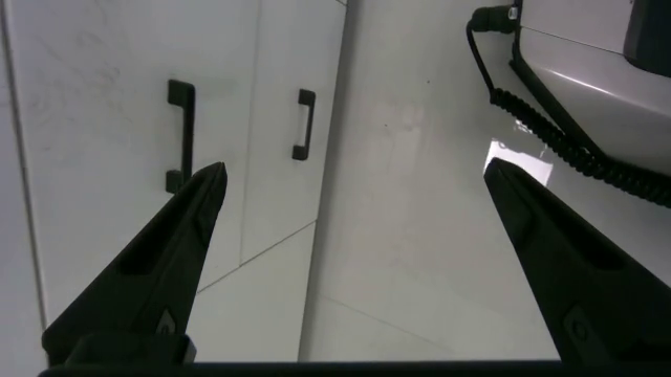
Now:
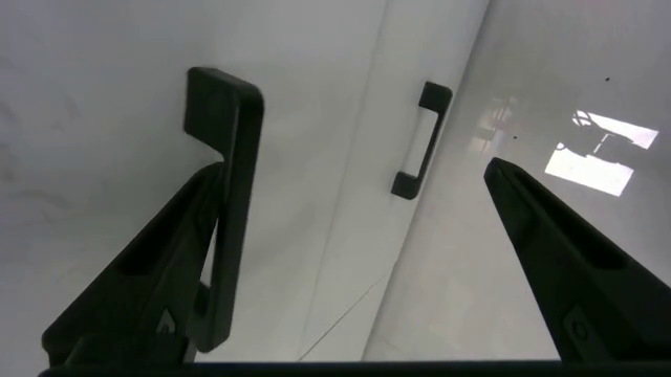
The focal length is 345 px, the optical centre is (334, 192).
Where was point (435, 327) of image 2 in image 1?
[361, 278]
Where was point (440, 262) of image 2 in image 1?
[356, 226]
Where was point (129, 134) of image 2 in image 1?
[156, 111]
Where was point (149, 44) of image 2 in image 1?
[162, 80]
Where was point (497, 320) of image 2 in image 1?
[400, 261]
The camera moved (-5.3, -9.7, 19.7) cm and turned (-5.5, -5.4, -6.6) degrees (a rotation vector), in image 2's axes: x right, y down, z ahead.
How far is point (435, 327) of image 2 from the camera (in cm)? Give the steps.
Match in image 1: (361, 278)
Lens distortion: small
With the camera's turn undone = (361, 278) rotated by (5.5, 5.4, 6.6) degrees = (385, 249)
Parallax in y = 249 - 327 = -78 px
Pixels from centre = 249 - 192 = 57 px
Depth = (focal length * move down - pixels from centre * move ahead) / parallax = (345 * (-9.7) - 57 * 19.7) / (-78) = (-3346.5 - 1122.9) / (-78) = -4469.4 / (-78) = 57.3 cm
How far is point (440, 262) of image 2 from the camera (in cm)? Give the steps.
Match in image 1: (356, 226)
Lens distortion: small
With the camera's turn undone = (356, 226) rotated by (5.5, 5.4, 6.6) degrees = (387, 197)
Parallax in y = 197 - 262 = -65 px
Pixels from centre = 197 - 192 = 5 px
Depth = (focal length * move down - pixels from centre * move ahead) / parallax = (345 * (-9.7) - 5 * 19.7) / (-65) = (-3346.5 - 98.5) / (-65) = -3445 / (-65) = 53.0 cm
